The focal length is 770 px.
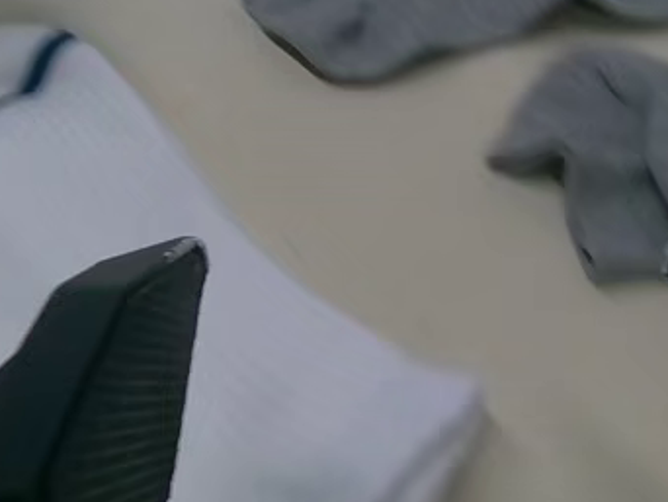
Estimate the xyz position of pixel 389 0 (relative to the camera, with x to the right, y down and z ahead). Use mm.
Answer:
(20, -88, 262)

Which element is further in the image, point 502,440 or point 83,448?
point 502,440

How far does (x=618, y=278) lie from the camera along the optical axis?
7.86 inches

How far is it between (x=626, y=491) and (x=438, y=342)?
53mm

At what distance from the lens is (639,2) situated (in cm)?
25.8

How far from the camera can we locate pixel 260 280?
0.660 feet

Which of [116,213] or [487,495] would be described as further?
[116,213]

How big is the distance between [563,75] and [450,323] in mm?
98

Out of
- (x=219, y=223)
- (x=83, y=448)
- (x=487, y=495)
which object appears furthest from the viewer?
(x=219, y=223)

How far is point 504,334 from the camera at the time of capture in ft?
0.627

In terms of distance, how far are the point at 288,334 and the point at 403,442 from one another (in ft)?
0.133

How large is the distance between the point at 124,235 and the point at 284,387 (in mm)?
65

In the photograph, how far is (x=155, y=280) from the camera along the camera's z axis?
87 mm

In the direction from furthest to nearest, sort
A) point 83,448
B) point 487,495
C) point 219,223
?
1. point 219,223
2. point 487,495
3. point 83,448

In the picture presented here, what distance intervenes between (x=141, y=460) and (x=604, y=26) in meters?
0.235

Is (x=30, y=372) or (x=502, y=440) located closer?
(x=30, y=372)

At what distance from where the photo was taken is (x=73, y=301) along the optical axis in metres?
0.078

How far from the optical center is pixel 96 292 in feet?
0.260

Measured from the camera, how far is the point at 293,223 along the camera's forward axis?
0.212m

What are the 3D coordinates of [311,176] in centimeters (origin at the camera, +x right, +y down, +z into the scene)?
(-0.7, -2.2, 22.3)

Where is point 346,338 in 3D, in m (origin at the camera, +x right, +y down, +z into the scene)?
(0.003, 0.021, 0.190)

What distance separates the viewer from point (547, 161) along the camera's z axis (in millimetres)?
221
